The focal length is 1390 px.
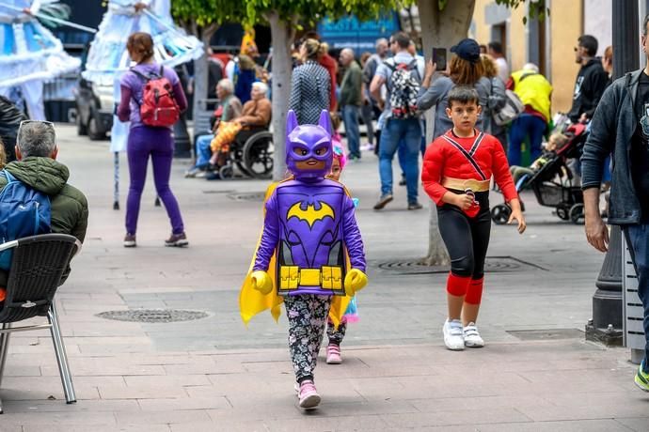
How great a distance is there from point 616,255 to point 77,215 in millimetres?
3228

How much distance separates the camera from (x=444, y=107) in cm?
1064

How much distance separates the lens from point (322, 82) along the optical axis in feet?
46.2

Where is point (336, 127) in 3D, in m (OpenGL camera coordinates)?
(0.11, 0.79, -12.44)

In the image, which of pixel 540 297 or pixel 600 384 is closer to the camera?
pixel 600 384

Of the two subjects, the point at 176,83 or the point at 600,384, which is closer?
the point at 600,384

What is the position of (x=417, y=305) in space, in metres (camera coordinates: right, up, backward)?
(0.64, -0.62, -9.57)

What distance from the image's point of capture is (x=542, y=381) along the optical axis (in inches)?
280

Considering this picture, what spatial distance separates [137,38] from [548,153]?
4654 mm

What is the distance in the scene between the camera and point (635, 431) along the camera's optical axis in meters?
6.05

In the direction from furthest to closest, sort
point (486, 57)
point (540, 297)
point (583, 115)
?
point (583, 115) → point (486, 57) → point (540, 297)

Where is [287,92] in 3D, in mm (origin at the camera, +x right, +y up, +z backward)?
(-464, 1545, -17391)

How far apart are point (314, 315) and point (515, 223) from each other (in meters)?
8.35

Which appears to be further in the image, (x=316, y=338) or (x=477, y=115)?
(x=477, y=115)

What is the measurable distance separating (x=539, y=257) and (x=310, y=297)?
19.2ft

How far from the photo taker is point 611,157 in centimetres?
659

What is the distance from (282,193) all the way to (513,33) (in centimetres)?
1989

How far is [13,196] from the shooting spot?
21.3 feet

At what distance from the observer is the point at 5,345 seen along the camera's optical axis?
6742 mm

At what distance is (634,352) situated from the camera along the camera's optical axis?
747 cm

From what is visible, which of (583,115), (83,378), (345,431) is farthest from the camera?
(583,115)

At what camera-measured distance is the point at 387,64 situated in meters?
16.5

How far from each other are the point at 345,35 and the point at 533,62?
12584 mm
